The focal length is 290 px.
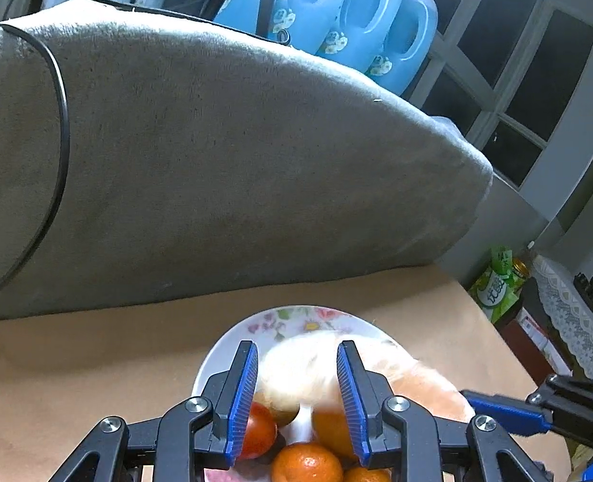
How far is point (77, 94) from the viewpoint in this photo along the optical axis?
8.9 cm

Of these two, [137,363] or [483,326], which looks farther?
[483,326]

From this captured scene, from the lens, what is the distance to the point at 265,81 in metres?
0.134

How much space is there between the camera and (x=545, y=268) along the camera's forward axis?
0.804m

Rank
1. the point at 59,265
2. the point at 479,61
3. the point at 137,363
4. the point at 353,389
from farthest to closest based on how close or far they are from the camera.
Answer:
the point at 479,61, the point at 137,363, the point at 59,265, the point at 353,389

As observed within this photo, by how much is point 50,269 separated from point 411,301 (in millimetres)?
348

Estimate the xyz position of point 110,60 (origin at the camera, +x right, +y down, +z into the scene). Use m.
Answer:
(-0.078, -0.080, 0.088)

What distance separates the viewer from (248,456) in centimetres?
11.6

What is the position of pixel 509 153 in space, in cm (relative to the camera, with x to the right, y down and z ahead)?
(129.9, -58.2, 140.8)

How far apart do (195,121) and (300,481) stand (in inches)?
7.40

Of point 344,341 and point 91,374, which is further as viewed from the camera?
point 91,374

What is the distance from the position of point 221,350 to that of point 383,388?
11.2cm

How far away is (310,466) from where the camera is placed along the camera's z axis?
11.6cm

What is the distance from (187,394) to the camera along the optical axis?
0.519 feet

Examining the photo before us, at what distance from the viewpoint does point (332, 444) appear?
13.1 cm

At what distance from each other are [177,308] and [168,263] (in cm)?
4.2

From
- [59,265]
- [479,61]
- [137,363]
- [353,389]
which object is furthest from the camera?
[479,61]

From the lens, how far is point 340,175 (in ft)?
0.675

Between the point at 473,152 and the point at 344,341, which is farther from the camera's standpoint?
the point at 473,152

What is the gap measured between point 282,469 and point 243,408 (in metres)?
0.074

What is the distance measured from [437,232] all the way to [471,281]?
42.6 cm

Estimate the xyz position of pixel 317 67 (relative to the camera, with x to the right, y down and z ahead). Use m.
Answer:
(0.012, -0.098, 0.145)

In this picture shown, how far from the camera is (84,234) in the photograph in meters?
0.136
